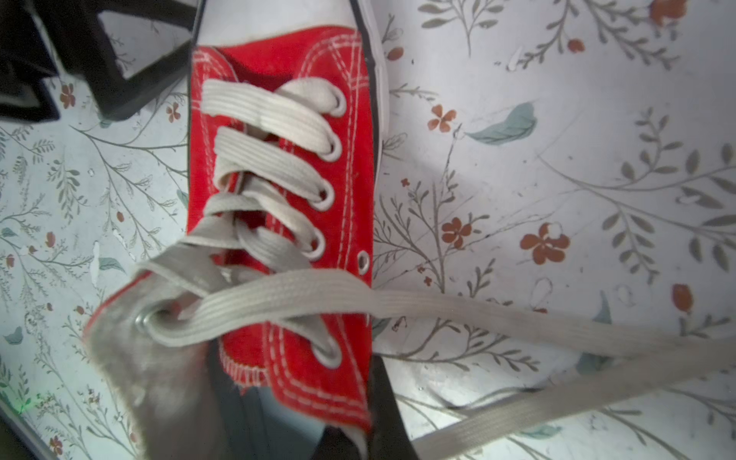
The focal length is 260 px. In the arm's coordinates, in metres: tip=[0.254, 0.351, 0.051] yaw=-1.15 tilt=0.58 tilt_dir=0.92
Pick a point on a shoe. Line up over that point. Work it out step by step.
Shoe: at (289, 106)
Where the gripper would land: (387, 337)
Error right in the picture ≈ -0.019 m
Error up in the picture ≈ 0.085 m
Picture right, in the arm's axes = (cos(yaw), sin(yaw)) = (cos(-1.15), sin(-1.15)) = (0.408, -0.913)
Picture up, in the arm's axes = (-sin(yaw), cos(yaw)) = (0.913, 0.408)
Move = error right × picture right + error up × picture up = -0.019 × (0.408, -0.913) + 0.085 × (0.913, 0.408) = (0.070, 0.052) m
Target = tip + move = (0.254, 0.351) + (0.070, 0.052) = (0.324, 0.403) m
Length of the move = √(0.070² + 0.052²) = 0.087 m
Lined up before moving (within 0.02 m)? 0.087 ≥ 0.02, so no
